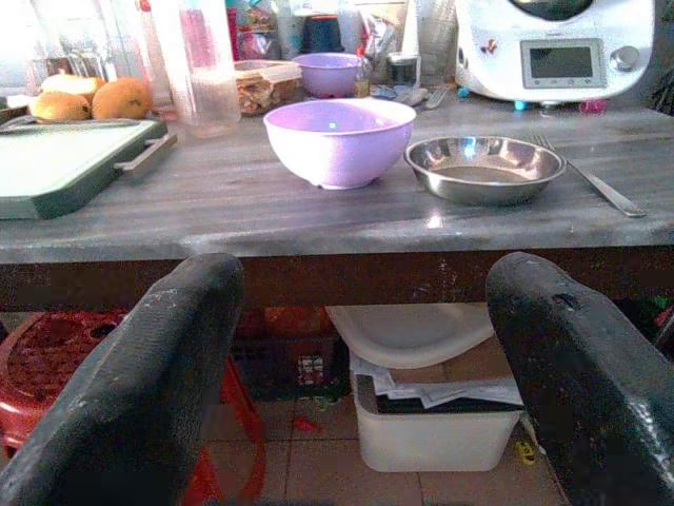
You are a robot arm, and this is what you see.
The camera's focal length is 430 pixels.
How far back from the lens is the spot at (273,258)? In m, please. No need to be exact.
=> Estimated at 0.33 m.
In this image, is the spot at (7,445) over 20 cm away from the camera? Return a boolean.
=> True
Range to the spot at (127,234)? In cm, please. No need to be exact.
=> About 34 cm from the camera.
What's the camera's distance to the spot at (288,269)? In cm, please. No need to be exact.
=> Estimated at 33 cm.
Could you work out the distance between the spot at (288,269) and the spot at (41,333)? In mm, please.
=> It comes to 487 mm.
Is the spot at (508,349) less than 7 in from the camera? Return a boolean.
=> True
